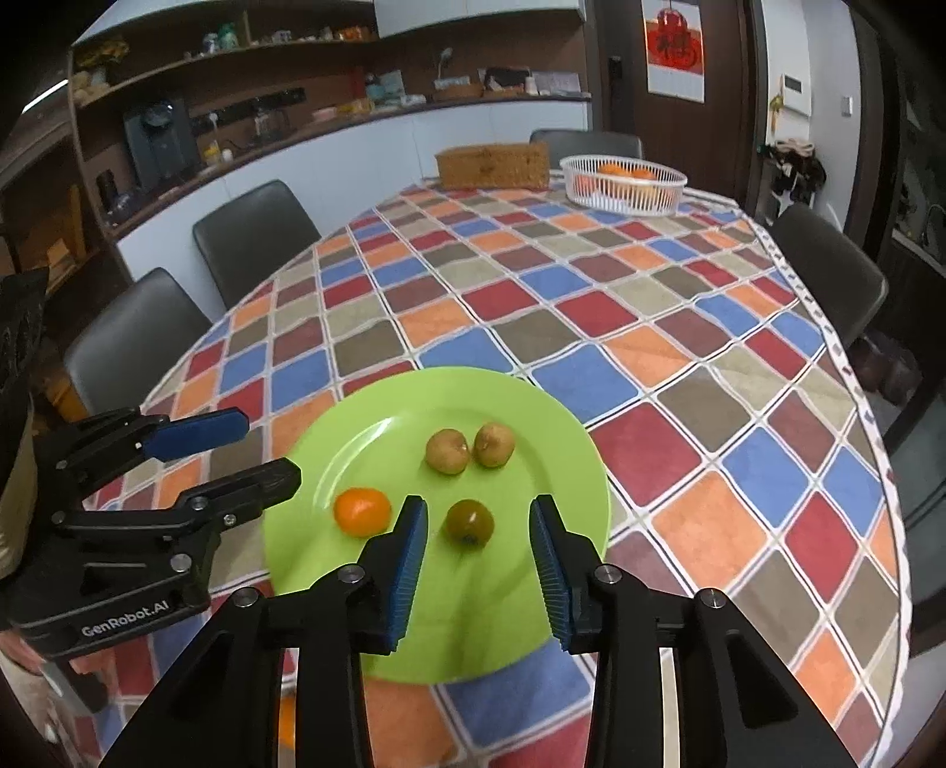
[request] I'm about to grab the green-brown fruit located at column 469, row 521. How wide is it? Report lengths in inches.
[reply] 1.1 inches, roughly.
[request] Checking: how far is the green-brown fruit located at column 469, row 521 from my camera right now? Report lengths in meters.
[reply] Maybe 0.187 meters.
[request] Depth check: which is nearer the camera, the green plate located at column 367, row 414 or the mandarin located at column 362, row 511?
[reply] It looks like the mandarin is nearer.
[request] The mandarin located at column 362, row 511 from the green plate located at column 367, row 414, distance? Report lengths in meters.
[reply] Estimated: 0.090 meters.
